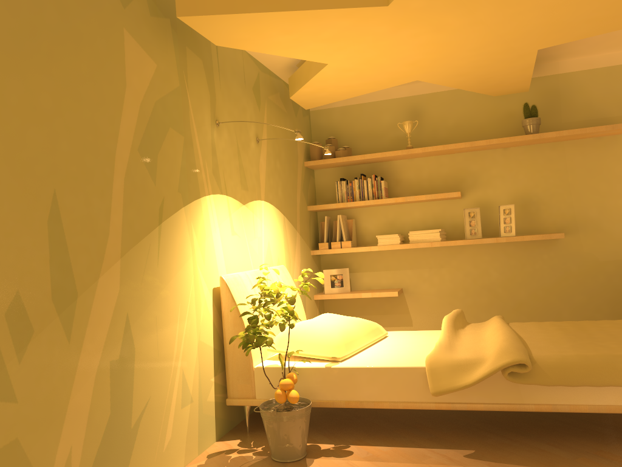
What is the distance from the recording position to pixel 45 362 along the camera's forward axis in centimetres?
184

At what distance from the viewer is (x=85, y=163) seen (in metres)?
2.10

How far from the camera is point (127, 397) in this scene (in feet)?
7.34

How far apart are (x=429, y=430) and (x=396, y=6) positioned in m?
2.17

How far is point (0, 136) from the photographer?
173 cm

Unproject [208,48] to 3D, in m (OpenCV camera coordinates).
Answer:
(-0.61, -1.09, 3.19)

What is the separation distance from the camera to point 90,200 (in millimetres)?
2114

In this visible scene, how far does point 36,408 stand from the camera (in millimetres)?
1783

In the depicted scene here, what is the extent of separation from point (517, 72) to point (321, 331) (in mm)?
2363

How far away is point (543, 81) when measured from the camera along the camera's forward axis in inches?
179

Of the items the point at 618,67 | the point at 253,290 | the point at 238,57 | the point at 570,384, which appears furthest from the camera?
the point at 618,67

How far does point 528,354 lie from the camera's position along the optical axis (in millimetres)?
2527

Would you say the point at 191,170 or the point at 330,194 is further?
the point at 330,194

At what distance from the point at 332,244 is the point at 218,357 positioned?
201 centimetres

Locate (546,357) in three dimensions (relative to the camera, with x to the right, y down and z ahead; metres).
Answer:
(1.10, 0.58, 2.52)

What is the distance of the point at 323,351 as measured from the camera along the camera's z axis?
2959 millimetres

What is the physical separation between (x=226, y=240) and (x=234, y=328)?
55 cm

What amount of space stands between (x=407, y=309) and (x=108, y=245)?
3235mm

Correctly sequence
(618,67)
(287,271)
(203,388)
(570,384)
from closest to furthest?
(570,384), (203,388), (287,271), (618,67)

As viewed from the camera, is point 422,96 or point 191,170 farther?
point 422,96

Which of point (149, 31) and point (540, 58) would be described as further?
point (540, 58)

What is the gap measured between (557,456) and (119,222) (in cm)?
218

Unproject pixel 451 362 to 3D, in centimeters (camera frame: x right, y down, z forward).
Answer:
(68, 62, 262)
